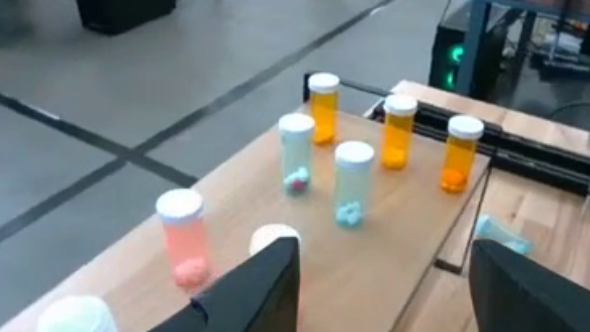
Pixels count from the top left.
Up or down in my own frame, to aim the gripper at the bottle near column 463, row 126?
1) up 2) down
2

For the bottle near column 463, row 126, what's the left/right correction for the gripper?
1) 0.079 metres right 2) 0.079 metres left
1

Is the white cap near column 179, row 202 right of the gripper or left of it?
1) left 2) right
1

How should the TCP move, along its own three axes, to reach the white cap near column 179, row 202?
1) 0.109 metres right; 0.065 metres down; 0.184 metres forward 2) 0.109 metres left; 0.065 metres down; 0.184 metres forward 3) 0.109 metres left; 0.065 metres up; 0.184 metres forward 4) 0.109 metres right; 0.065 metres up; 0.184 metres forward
2

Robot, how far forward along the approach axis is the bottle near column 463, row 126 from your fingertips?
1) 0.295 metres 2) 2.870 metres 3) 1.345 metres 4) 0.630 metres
1

